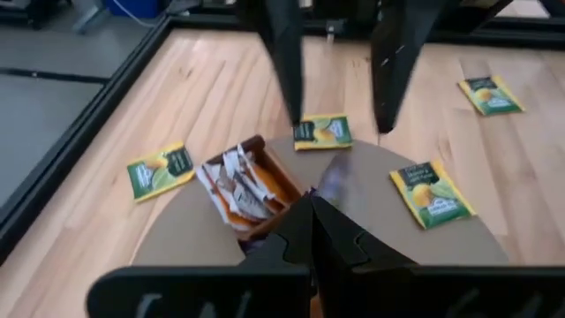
<question>How much jaw opening does the yellow-green tea packet near (322, 132) require?</question>
<answer>My estimate is 7.3 centimetres.</answer>
